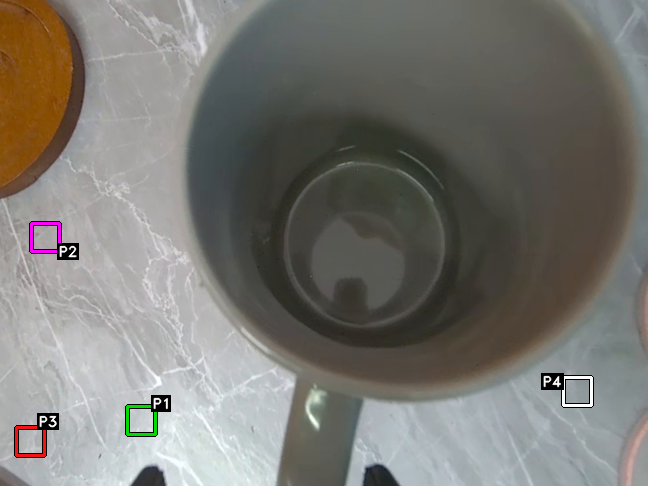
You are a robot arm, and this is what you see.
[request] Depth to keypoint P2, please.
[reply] 205mm
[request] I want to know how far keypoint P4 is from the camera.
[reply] 190mm
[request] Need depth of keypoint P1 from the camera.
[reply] 192mm
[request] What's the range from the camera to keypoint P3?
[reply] 192mm
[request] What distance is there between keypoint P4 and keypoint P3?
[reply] 236mm
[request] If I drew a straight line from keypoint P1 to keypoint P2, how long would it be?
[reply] 97mm
